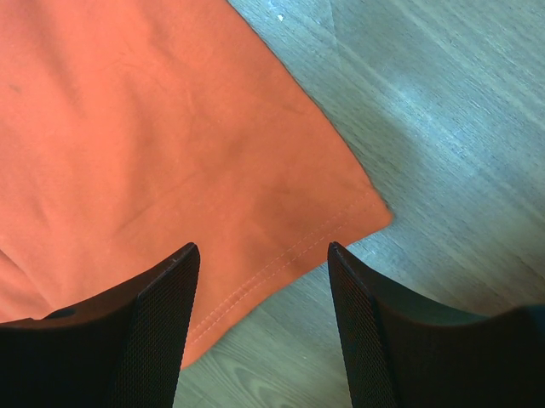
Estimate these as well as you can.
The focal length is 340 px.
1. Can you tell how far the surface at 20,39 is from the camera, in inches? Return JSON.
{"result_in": 7.1}
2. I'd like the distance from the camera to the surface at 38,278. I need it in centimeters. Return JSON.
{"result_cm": 23.4}
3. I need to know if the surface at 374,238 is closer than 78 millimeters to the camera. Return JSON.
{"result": false}
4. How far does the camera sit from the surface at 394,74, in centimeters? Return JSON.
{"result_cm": 14.7}
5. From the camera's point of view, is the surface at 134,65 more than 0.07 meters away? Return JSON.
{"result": true}
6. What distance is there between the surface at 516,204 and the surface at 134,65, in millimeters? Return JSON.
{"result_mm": 199}
